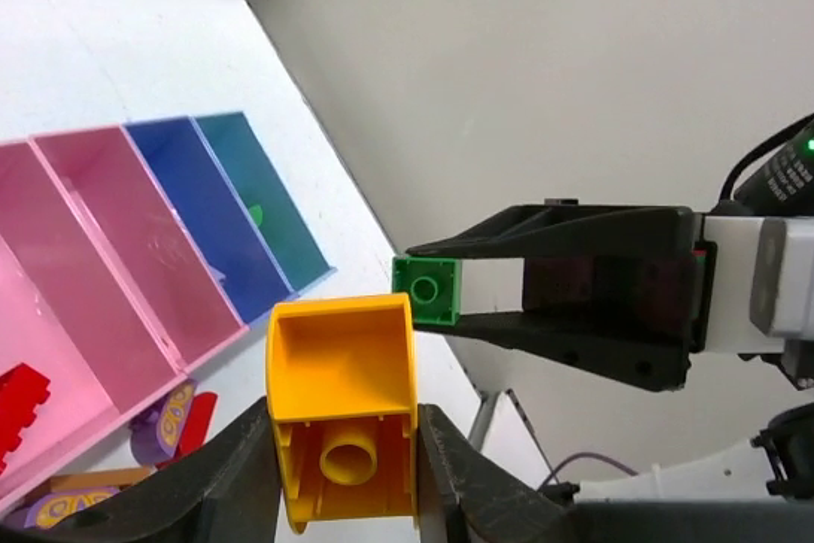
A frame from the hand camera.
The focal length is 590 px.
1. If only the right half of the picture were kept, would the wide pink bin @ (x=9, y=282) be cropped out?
yes
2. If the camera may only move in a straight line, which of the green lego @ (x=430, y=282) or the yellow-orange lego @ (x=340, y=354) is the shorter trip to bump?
the yellow-orange lego
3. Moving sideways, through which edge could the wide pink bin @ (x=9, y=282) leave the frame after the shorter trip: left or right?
left
